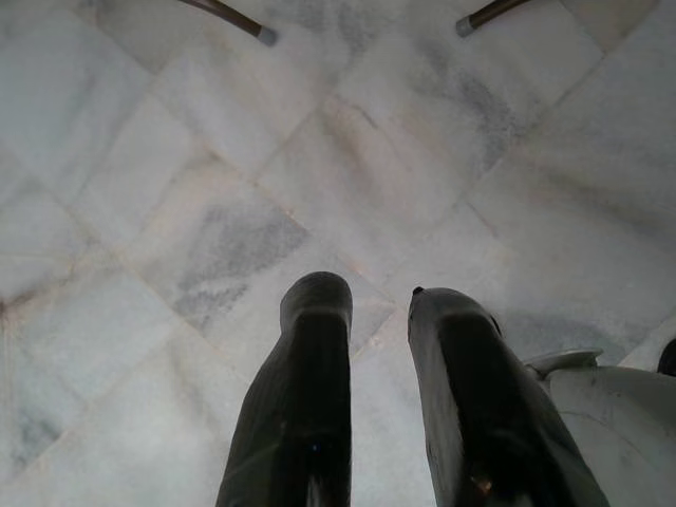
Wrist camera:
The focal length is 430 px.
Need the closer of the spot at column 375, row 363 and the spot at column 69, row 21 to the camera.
the spot at column 375, row 363

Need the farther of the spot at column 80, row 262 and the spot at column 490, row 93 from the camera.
the spot at column 80, row 262

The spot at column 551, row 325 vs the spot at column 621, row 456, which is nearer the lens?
the spot at column 621, row 456

